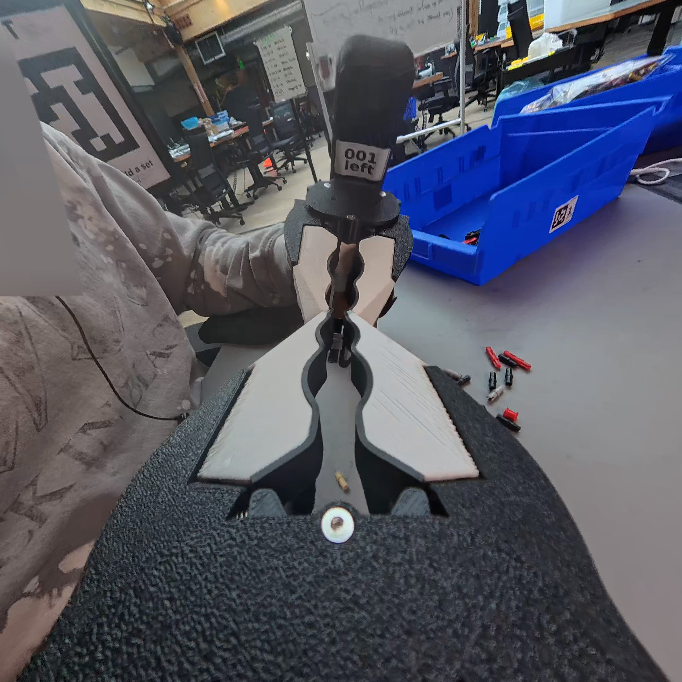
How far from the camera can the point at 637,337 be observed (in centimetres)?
23.0

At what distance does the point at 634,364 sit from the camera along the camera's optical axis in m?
0.215

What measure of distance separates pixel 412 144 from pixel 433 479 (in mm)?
4467

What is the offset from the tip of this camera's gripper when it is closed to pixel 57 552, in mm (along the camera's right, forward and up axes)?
(-196, 45, -161)

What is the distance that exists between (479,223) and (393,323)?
0.247 m

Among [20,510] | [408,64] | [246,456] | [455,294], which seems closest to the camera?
[246,456]

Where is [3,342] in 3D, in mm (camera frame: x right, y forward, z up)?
(-221, 187, -1)

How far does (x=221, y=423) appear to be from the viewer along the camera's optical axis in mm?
76

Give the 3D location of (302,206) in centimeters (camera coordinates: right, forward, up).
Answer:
(-2.9, 21.3, 10.1)

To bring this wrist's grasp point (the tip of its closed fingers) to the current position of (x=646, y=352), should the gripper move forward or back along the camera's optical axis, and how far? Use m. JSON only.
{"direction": "forward", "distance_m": 0.067}

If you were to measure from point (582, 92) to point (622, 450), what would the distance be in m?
0.625

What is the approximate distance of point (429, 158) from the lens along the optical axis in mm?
436

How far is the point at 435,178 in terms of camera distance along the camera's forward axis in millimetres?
454

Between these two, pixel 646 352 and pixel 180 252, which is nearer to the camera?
pixel 646 352

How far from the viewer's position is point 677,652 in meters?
0.120

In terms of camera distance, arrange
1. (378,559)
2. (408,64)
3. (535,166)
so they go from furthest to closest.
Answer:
1. (535,166)
2. (408,64)
3. (378,559)

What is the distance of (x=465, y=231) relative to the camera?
431 millimetres

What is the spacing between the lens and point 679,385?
0.196 metres

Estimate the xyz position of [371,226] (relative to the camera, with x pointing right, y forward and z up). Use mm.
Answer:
(22, 207, 83)

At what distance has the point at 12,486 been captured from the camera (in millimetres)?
181

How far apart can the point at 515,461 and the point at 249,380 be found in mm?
75

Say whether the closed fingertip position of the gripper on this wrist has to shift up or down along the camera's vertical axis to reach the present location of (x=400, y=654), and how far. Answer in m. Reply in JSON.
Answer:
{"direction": "down", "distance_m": 0.056}

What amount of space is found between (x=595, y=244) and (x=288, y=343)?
40.1cm

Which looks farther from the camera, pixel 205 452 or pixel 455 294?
pixel 455 294

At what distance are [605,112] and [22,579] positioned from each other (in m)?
0.715

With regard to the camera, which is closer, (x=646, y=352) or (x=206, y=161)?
(x=646, y=352)

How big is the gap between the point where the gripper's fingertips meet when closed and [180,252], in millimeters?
291
